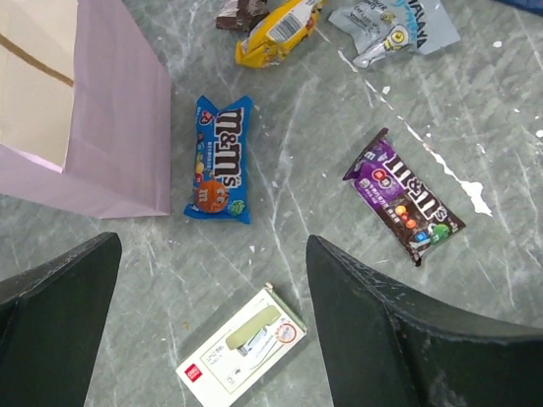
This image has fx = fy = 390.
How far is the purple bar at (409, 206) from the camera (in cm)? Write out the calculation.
True span ~ 10.5 cm
Endpoints: (362, 150), (440, 242)
Span in pixels = sqrt((440 - 362)**2 + (242 - 150)**2) = 121 px
Distance from the camera = focal length * true span / span in pixels = 390 * 10.5 / 121 = 33.8 cm
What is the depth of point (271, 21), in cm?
37.5
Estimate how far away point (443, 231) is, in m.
0.337
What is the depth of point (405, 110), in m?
0.375
